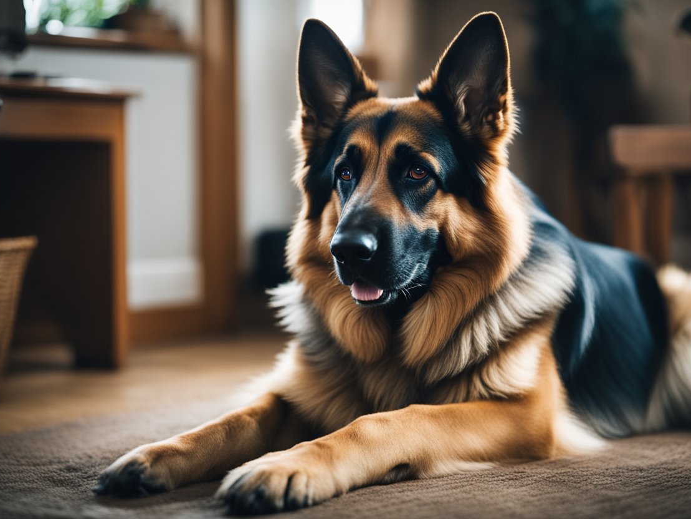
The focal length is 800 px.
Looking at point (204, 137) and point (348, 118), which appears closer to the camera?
point (348, 118)

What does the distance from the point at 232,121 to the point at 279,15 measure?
36.4 inches

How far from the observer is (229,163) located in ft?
14.4

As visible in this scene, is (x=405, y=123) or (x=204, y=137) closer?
(x=405, y=123)

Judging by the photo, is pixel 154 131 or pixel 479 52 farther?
pixel 154 131

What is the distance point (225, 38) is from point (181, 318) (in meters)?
1.51

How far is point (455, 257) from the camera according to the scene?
2.04 metres

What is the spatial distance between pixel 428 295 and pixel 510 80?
586mm

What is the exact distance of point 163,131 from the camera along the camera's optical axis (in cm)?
409

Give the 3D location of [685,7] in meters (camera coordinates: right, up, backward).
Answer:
(2.45, 1.82, -5.73)

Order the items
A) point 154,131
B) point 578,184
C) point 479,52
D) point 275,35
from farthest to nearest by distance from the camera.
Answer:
point 578,184 → point 275,35 → point 154,131 → point 479,52

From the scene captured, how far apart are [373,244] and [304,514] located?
0.62 meters

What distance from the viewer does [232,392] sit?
294 centimetres

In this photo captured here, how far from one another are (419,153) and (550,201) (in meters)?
4.19

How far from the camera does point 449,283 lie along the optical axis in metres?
2.05

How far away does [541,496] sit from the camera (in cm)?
174

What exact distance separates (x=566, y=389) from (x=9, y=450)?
152 centimetres

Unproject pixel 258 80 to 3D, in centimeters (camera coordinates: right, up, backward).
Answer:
(-52, 109, -482)

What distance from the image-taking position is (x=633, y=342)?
2.40 metres

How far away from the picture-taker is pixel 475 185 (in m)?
2.06

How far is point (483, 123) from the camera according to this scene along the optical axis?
208cm

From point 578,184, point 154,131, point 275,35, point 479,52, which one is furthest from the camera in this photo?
point 578,184

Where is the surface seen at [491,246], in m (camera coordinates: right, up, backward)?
(0.38, 0.03, -2.05)
